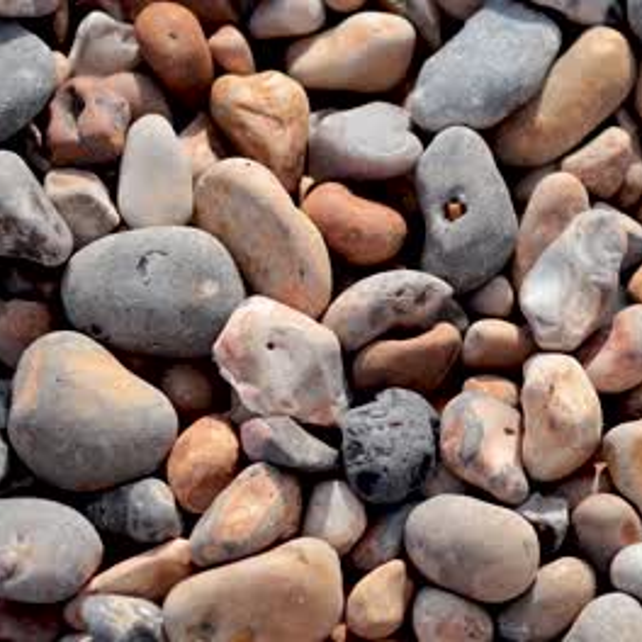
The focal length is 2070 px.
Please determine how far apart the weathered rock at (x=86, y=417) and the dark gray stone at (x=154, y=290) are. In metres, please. 0.044 m
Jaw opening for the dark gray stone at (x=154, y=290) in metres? 0.038 m
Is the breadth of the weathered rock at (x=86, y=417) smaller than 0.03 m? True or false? false
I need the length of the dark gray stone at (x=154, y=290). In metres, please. 0.055 m
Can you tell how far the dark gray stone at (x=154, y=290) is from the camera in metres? 0.626 m
